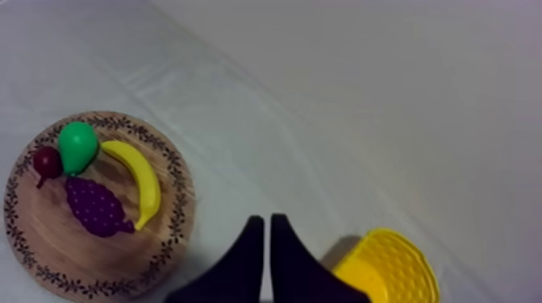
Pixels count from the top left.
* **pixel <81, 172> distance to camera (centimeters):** 38.7
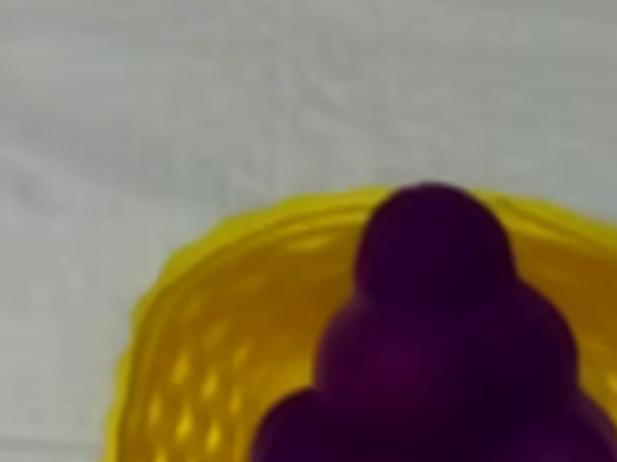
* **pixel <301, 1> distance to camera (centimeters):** 39.1
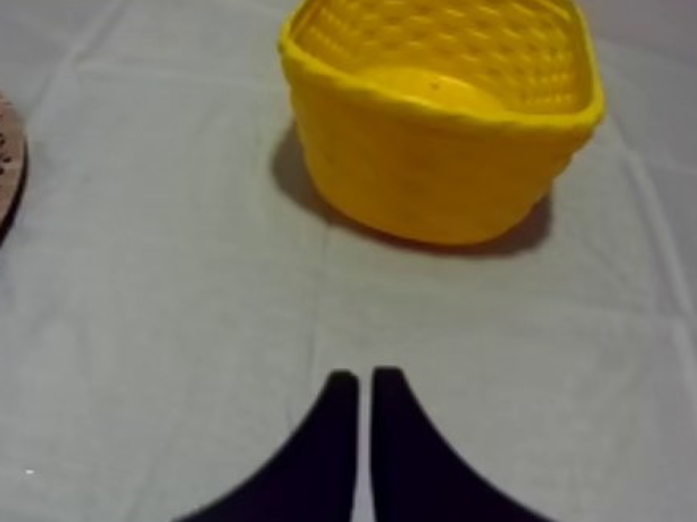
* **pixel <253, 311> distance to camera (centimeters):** 31.0
